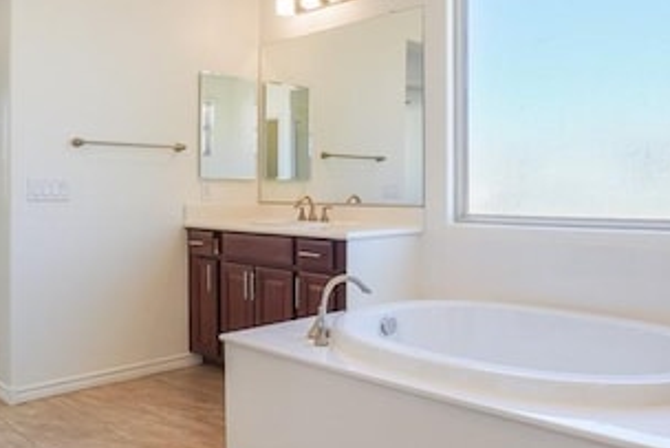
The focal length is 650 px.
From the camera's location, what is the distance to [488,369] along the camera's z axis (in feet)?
5.84

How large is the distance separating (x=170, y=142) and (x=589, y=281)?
7.93 ft

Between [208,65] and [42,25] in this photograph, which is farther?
[208,65]

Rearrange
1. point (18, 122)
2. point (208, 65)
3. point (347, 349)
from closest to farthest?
point (347, 349), point (18, 122), point (208, 65)

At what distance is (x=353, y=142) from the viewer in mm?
3613

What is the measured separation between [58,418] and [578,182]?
253 centimetres

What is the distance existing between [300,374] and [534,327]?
0.95 m

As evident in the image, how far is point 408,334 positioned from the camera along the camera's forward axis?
2614 mm

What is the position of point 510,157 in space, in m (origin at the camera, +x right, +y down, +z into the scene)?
(0.83, -0.31, 2.95)

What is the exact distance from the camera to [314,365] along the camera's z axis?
2.16 meters

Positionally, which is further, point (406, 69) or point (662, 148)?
point (406, 69)

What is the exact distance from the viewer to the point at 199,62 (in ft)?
12.7

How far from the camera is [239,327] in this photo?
351cm

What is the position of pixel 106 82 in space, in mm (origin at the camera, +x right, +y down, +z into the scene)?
(-1190, -758, 3510)

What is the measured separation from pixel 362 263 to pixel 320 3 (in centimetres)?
158

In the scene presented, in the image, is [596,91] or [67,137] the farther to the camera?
[67,137]

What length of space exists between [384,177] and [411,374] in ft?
5.38

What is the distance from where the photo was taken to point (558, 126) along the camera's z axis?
9.10 feet

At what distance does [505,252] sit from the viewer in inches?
112

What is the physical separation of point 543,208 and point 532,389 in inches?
52.8

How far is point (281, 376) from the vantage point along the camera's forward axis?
90.6 inches

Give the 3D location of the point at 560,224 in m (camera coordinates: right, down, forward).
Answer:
(0.99, 0.00, 2.73)

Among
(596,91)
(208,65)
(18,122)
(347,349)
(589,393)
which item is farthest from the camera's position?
(208,65)
